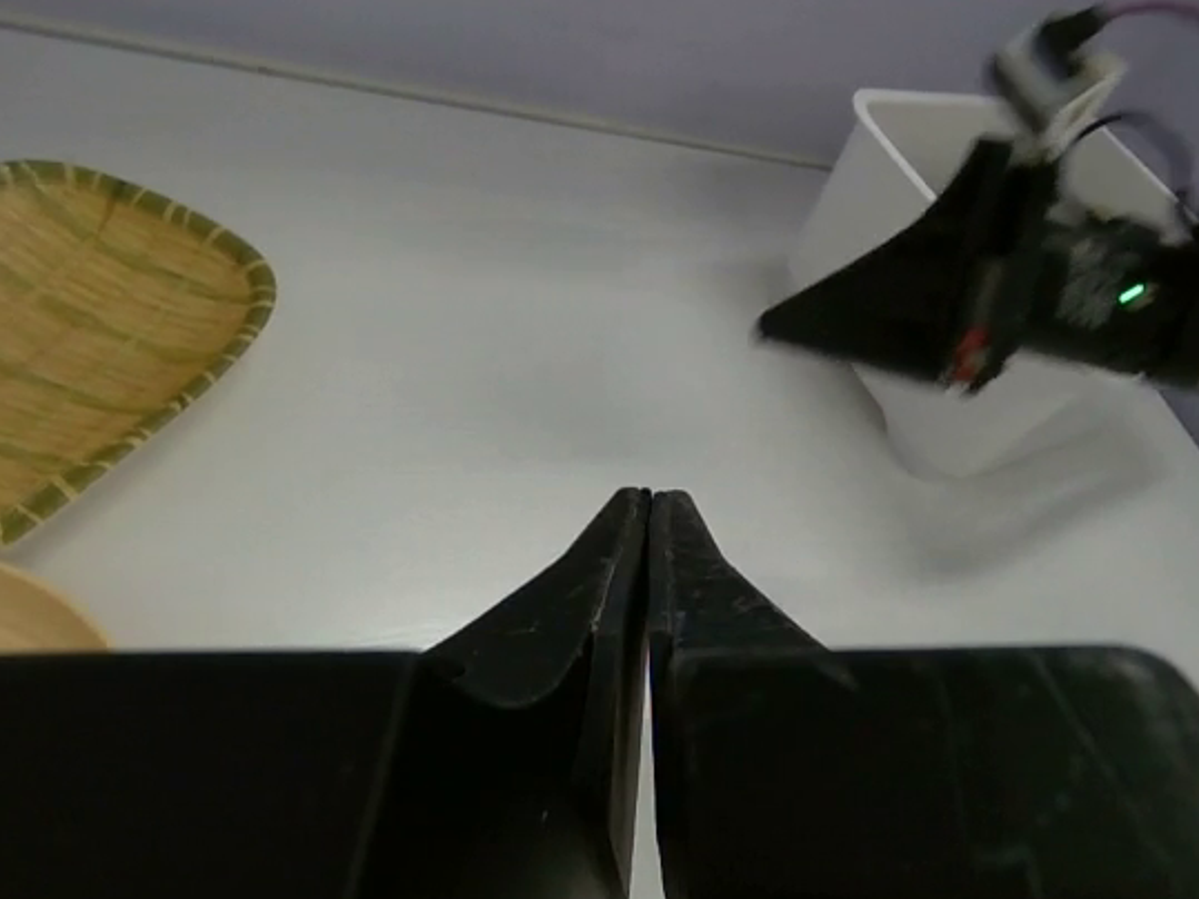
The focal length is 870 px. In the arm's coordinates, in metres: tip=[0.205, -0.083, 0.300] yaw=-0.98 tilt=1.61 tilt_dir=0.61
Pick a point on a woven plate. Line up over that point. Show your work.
Woven plate: at (114, 299)
Where the gripper would land: (387, 890)
Offset right in the image ≈ -0.200 m
Offset up in the image ≈ 0.259 m
Image right, in the arm's axes = (cos(yaw), sin(yaw)) = (cos(-0.98), sin(-0.98)) = (0.557, -0.830)
Image up, in the arm's axes = (-sin(yaw), cos(yaw)) = (0.830, 0.557)
Move = offset right × image right + offset up × image up = -0.200 × (0.557, -0.830) + 0.259 × (0.830, 0.557) = (0.104, 0.310) m
Target = tip + move = (0.205, -0.083) + (0.104, 0.310) = (0.309, 0.227) m
Length of the move = √(0.104² + 0.310²) = 0.327 m
Lined up before moving (within 0.02 m)? 0.327 ≥ 0.02, so no
